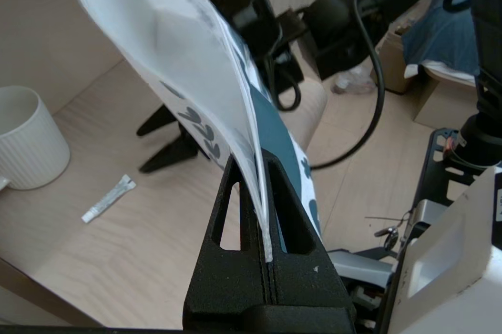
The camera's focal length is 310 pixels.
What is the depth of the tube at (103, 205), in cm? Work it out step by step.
Actual span ≈ 7.5 cm
Edge pixels: (85, 223), (131, 179)
Span in the image = √((131 - 85)² + (223 - 179)²) = 64 px
Distance = focal length · actual span / span in the image = 310 · 7.5 / 64 = 36.3 cm
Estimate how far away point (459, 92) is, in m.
1.280
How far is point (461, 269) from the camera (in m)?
0.307
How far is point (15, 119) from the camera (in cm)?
41.2
